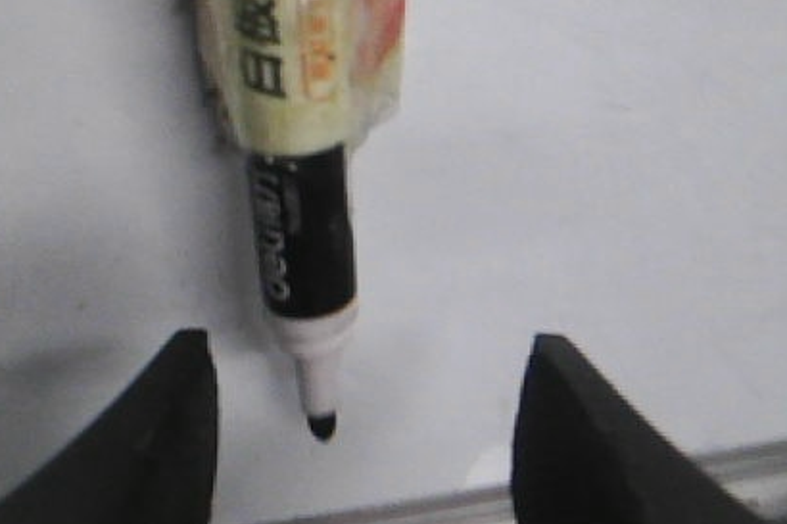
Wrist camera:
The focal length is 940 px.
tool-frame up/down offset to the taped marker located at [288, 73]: 4 centimetres up.
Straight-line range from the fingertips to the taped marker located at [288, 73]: 4 centimetres.
